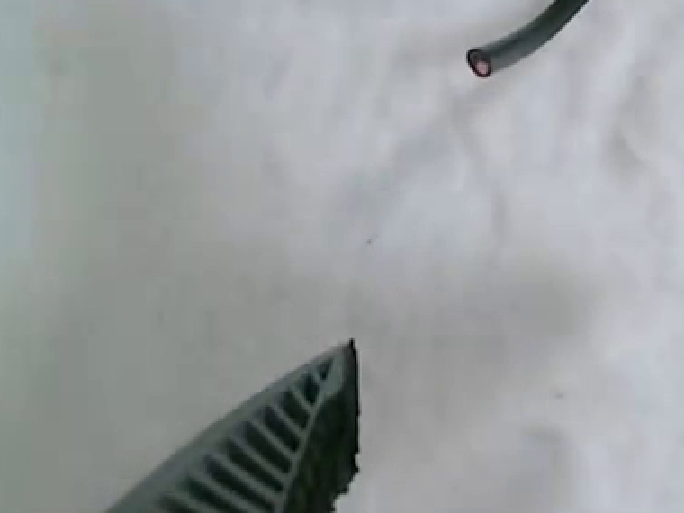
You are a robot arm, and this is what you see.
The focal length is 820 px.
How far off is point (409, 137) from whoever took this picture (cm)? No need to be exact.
16 cm.
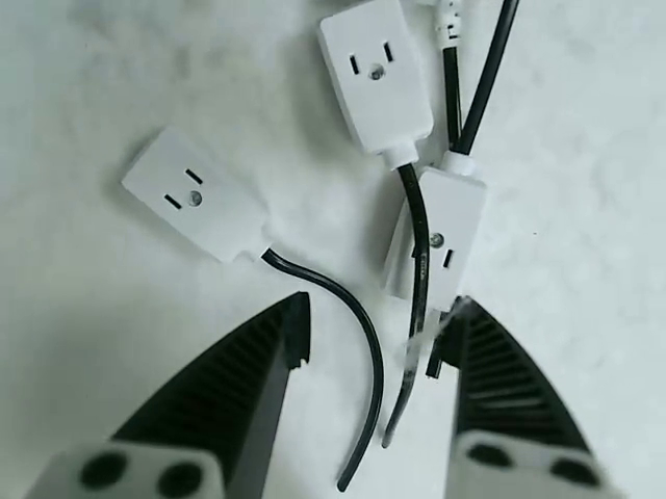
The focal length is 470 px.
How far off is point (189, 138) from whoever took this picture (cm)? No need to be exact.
19 cm.
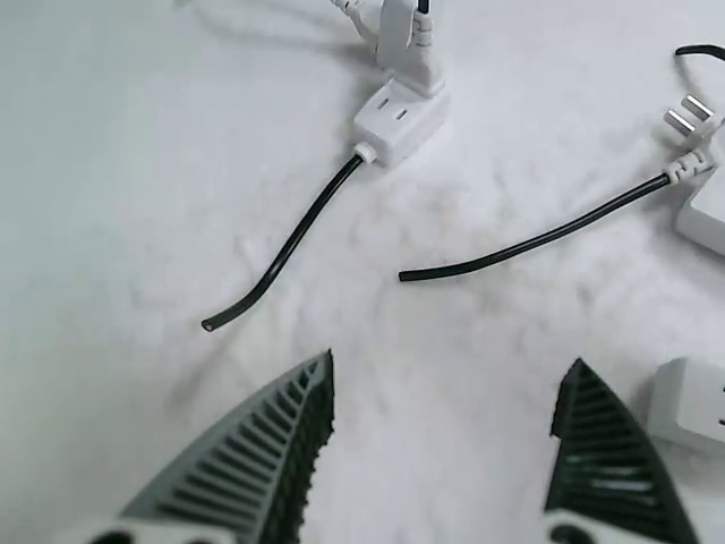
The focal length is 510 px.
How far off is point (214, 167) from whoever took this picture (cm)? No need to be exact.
25 cm.
